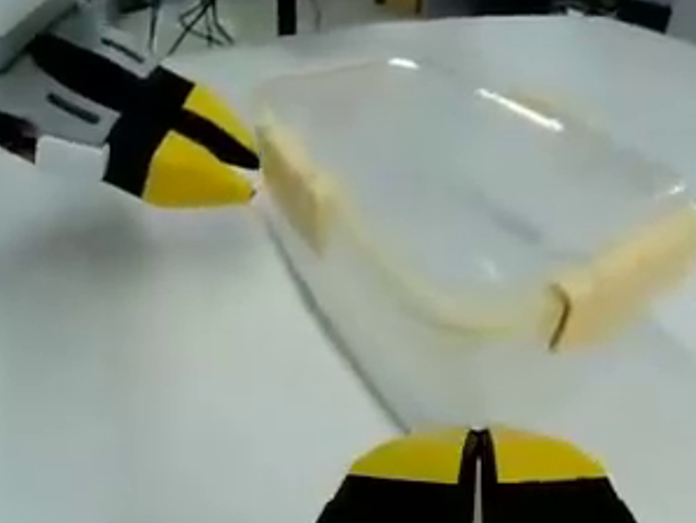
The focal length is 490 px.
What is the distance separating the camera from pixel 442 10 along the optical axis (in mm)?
4544

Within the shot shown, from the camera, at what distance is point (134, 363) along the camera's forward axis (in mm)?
182

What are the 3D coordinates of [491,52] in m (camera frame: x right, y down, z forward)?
(0.167, -0.253, 0.541)

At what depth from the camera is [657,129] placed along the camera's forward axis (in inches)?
13.42

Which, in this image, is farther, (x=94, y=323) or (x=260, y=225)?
(x=260, y=225)

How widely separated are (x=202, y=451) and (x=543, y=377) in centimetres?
12.0

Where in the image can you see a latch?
[634,269]

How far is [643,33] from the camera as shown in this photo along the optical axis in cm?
73.0

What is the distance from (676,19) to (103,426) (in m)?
1.35

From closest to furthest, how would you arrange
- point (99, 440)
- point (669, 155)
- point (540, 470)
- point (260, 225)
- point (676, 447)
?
point (540, 470), point (676, 447), point (99, 440), point (260, 225), point (669, 155)

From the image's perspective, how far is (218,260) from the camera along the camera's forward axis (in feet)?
0.76

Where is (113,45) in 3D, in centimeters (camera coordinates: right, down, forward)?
(-12.0, -9.8, 20.5)

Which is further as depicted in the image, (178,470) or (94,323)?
(94,323)

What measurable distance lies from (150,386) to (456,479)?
0.13 metres

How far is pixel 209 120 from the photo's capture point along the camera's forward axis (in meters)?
0.22

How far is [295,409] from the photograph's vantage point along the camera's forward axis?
0.16m

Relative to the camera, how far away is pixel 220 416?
0.16 meters

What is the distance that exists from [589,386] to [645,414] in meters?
0.02
